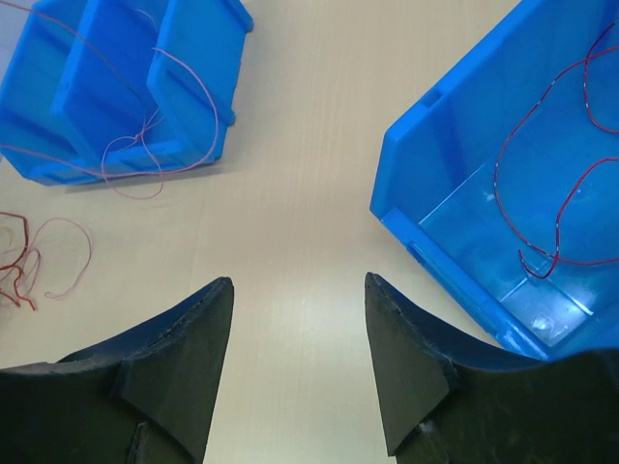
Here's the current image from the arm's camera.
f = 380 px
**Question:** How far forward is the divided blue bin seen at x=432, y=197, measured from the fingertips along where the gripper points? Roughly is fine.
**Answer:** around 12 cm

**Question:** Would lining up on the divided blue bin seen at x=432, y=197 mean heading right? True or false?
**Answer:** true

